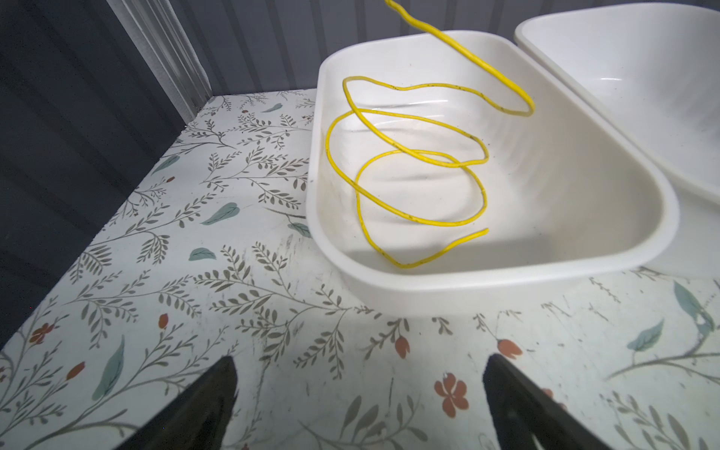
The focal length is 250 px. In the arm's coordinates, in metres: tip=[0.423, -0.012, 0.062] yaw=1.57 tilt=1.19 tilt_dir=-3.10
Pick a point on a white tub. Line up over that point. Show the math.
White tub: pixel (506, 280)
Spot straight below the gripper: (368, 396)
Error right in the picture: about 0.056 m
Error up in the picture: about 0.022 m
Picture right, in the arm's axes = (cos(yaw), sin(yaw)) = (cos(1.57), sin(1.57)) = (0.001, 1.000)
Picture up, in the arm's axes = (-sin(yaw), cos(yaw)) = (-1.000, 0.001)
Move = error right * picture right + error up * picture up = 0.056 * (0.001, 1.000) + 0.022 * (-1.000, 0.001) = (-0.022, 0.056) m
New position = tip + move = (0.423, -0.012) + (-0.022, 0.056) = (0.401, 0.044) m
Length of the move = sqrt((-0.022)^2 + 0.056^2) = 0.060 m
Already lined up (within 0.02 m)? 0.060 >= 0.02, so no
